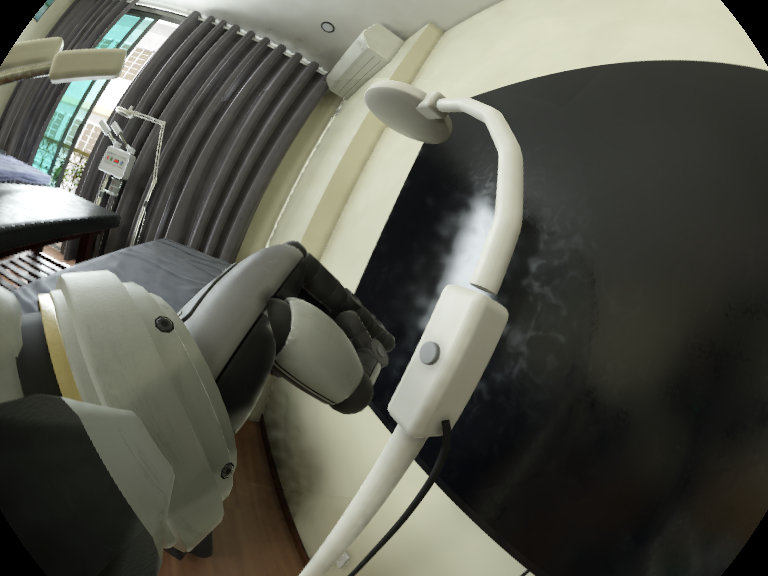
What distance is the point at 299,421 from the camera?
0.92 meters

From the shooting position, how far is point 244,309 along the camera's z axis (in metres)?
0.06

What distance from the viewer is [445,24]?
116.8 centimetres

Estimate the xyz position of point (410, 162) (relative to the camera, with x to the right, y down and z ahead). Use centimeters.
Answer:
(9.7, -46.1, 90.4)

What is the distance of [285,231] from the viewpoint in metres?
1.72

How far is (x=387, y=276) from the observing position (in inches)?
26.03

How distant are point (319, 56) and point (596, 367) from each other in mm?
3068

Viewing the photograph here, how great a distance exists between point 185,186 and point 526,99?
250.4 centimetres

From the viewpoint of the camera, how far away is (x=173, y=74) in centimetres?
139.7

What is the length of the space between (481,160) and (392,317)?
406mm

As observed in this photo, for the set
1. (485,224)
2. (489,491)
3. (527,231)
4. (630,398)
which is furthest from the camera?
(485,224)

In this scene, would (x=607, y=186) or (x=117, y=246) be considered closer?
(x=607, y=186)

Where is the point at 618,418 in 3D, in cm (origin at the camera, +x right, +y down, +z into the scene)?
(26.4, 14.7, 19.2)

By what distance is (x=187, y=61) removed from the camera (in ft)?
4.42

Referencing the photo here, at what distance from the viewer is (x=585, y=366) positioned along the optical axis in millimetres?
250

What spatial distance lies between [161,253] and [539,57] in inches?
75.23

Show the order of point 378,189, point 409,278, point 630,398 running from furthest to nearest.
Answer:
point 378,189
point 409,278
point 630,398

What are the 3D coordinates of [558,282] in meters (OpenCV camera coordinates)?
(0.242, -0.008, 0.316)

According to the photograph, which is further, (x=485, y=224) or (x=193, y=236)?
(x=193, y=236)

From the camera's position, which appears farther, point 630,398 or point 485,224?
point 485,224

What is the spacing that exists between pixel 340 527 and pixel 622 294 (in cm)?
40.5

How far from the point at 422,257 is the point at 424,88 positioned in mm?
1081

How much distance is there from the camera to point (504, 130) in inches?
7.83
